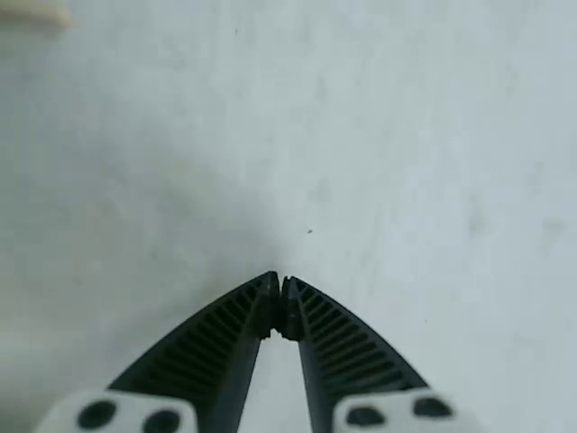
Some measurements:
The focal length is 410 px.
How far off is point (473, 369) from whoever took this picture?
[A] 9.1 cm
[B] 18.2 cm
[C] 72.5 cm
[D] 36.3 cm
B
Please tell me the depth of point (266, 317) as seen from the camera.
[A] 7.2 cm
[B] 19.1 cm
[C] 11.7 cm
C
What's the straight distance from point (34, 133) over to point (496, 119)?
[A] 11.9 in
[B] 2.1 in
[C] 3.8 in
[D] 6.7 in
D
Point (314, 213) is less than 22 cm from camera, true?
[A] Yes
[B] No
A
